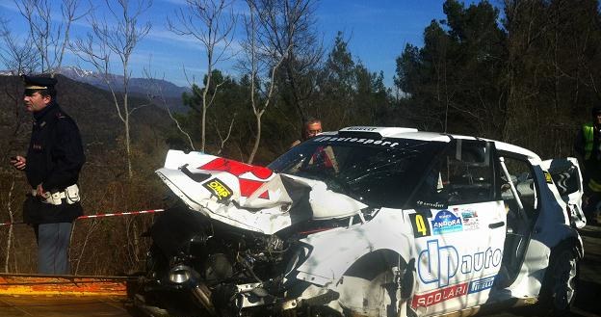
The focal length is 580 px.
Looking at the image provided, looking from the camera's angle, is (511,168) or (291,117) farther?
(291,117)

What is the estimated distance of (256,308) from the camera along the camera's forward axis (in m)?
3.45

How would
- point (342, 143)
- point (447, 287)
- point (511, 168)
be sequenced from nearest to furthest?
point (447, 287) < point (342, 143) < point (511, 168)

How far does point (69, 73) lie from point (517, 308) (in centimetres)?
910

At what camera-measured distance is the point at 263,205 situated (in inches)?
149

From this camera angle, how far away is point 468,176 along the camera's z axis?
5055mm

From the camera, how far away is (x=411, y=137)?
498 centimetres

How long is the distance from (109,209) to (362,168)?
4.40 metres

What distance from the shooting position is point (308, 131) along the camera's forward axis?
7555 millimetres

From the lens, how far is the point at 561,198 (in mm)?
5992

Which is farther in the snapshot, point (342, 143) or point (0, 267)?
point (0, 267)

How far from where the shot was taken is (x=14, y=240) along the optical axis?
320 inches

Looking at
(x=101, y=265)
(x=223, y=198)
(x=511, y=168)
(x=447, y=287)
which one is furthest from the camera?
(x=511, y=168)

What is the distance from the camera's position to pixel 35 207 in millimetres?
4785

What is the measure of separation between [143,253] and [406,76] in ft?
89.3

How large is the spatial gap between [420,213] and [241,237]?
4.42 ft

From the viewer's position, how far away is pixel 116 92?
41.6ft

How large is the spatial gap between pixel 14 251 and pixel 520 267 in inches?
255

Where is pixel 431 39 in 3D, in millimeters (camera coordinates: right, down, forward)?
(6808, -6135, 30250)

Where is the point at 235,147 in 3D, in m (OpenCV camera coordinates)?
(-1.90, -0.31, 17.03)

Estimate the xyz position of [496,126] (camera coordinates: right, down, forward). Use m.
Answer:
(6.00, -0.97, 17.88)

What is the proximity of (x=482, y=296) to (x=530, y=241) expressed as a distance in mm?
852

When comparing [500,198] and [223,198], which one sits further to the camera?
[500,198]
